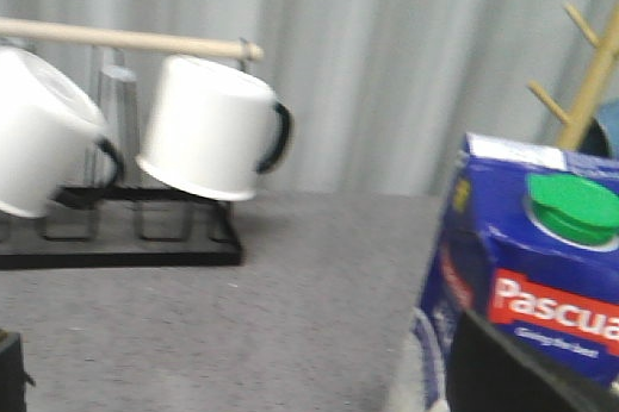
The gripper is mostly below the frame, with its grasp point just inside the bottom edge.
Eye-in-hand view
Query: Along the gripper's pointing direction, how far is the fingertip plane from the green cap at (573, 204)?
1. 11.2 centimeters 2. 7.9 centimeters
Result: 1
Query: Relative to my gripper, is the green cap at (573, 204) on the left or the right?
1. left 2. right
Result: 2
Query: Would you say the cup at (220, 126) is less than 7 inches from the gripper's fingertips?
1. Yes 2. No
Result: 2
